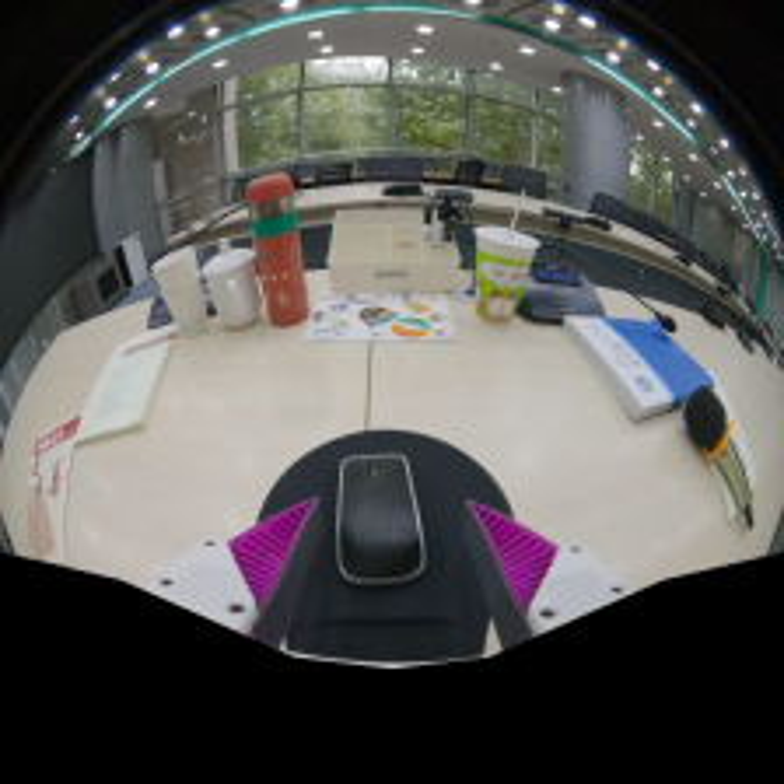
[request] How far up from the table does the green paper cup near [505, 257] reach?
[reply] around 13.5 cm
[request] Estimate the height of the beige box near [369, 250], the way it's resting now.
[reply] around 10.5 cm
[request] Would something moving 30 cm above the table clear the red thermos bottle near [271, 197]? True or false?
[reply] true
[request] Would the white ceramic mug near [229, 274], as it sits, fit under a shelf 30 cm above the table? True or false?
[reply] true
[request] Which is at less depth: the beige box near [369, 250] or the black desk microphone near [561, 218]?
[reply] the beige box
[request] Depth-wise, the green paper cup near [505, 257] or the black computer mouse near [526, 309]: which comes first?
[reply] the green paper cup
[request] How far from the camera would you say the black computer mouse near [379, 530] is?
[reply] around 20.4 cm
